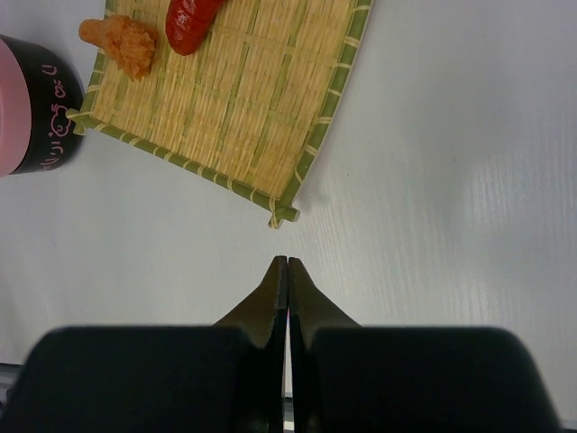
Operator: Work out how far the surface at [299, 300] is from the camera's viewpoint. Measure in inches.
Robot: 3.8 inches from the camera.
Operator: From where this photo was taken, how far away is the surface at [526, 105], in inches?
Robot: Roughly 7.6 inches from the viewpoint.
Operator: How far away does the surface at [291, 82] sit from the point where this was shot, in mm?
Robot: Maybe 237 millimetres.
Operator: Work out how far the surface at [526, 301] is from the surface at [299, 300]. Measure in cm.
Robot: Around 18.3 centimetres, point to point.
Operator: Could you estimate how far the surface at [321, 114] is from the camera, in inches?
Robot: 9.0 inches, roughly.
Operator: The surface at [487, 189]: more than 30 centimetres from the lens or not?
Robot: No.
